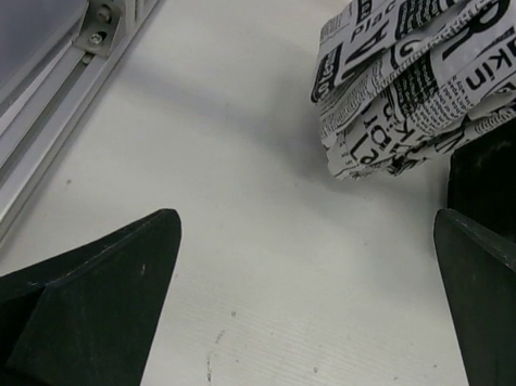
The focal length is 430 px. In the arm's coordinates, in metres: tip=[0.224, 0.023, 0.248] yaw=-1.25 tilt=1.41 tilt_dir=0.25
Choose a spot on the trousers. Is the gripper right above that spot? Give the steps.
Trousers: at (450, 36)
Going straight down, the gripper lands at: (198, 331)
Offset right in the image: about 0.116 m
Offset up in the image: about 0.167 m
Image right, in the arm's axes = (cos(yaw), sin(yaw)) = (cos(-1.25), sin(-1.25)) = (0.315, -0.949)
Image up, in the arm's axes = (-sin(yaw), cos(yaw)) = (0.949, 0.315)
Move = offset right * image right + offset up * image up = 0.116 * (0.315, -0.949) + 0.167 * (0.949, 0.315) = (0.195, -0.057) m
Target = tip + move = (0.224, 0.023) + (0.195, -0.057) = (0.419, -0.034) m
Distance to move = sqrt(0.195^2 + (-0.057)^2) = 0.203 m
Lined up (within 0.02 m)? 0.203 >= 0.02, so no
